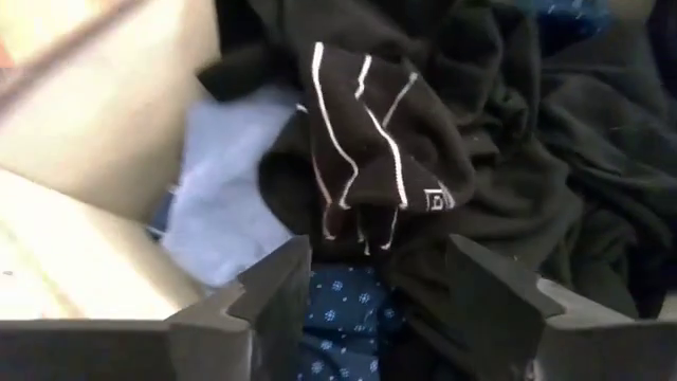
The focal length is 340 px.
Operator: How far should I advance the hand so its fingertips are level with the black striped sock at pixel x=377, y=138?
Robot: Approximately 31 millimeters.
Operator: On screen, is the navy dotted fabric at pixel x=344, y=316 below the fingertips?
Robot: Yes.
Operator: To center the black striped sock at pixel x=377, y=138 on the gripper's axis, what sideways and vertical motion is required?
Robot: Right: 2 millimeters / up: 30 millimeters.
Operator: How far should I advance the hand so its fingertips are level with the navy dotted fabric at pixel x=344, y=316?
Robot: Approximately 32 millimeters.
